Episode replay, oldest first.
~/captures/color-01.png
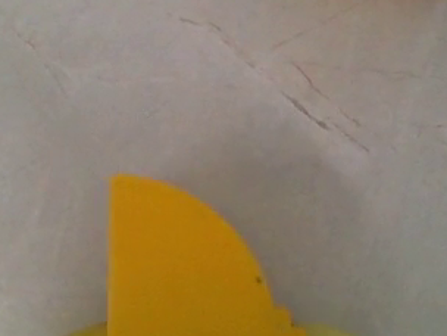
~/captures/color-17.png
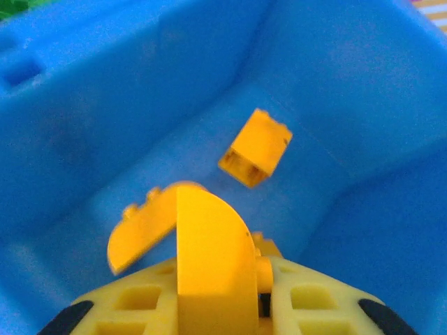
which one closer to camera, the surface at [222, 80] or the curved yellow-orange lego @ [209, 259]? the curved yellow-orange lego @ [209, 259]
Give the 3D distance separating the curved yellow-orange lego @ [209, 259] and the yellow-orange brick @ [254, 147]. roughly 11.6 cm
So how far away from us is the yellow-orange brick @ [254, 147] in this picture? roughly 17.5 cm
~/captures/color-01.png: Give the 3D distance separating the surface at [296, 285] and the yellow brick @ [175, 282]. roughly 3.2 cm
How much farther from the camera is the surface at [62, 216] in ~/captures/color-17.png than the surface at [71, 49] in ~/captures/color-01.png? 5.8 cm
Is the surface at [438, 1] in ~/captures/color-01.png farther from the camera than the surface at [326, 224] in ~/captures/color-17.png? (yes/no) no
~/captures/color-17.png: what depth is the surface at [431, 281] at roughly 9.4 cm
